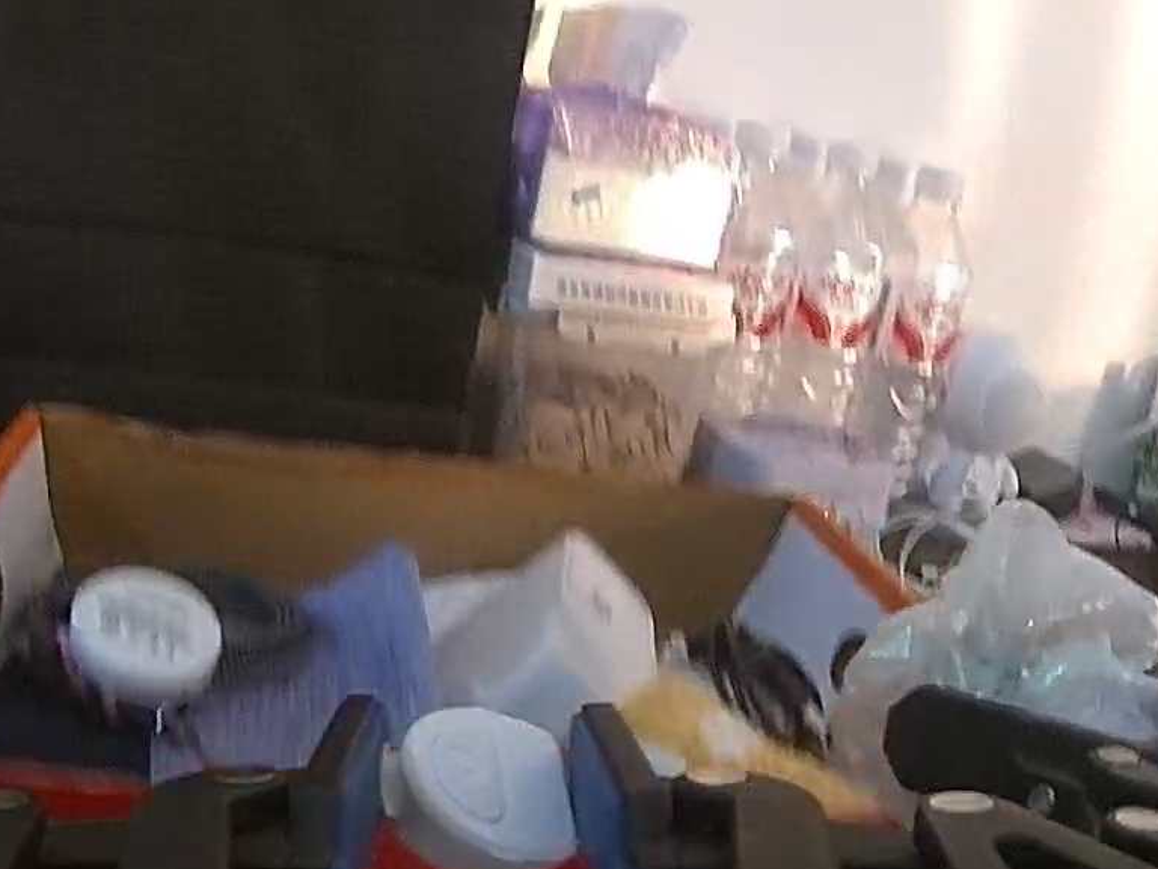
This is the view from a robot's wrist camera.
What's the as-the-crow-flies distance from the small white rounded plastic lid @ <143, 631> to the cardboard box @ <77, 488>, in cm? About 16.9 centimetres, straight-line.
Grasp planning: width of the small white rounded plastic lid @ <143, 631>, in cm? Somewhere near 4.1 centimetres.
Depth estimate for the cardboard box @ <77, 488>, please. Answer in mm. The depth is 432 millimetres.
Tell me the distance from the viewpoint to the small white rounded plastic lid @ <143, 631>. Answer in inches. Roughly 11.1 inches.
